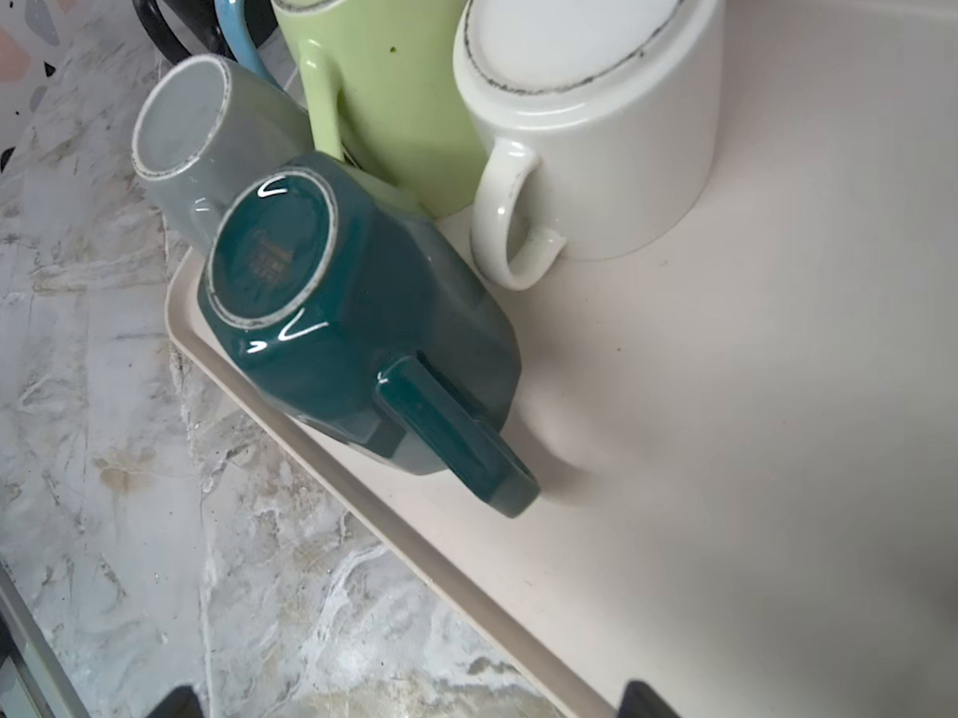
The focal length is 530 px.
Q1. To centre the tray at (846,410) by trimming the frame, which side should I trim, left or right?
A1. left

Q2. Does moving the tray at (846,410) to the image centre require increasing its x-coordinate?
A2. no

